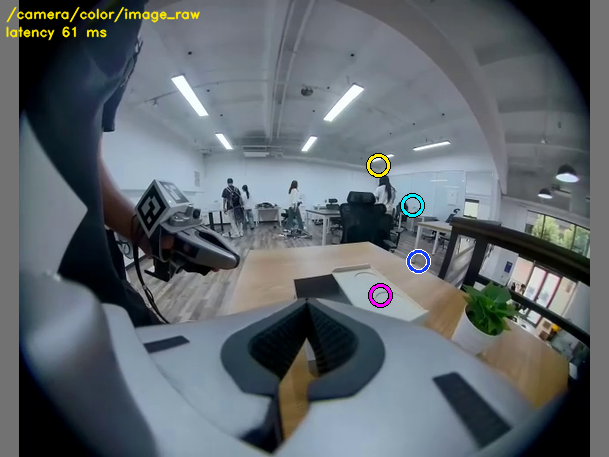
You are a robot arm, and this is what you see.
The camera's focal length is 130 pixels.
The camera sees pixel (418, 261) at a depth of 2.31 m.
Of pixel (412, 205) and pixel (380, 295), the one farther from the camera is pixel (412, 205).
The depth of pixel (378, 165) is 5.88 m.
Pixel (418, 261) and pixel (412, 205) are 3.35 m apart.
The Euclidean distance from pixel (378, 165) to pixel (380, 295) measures 7.36 m.
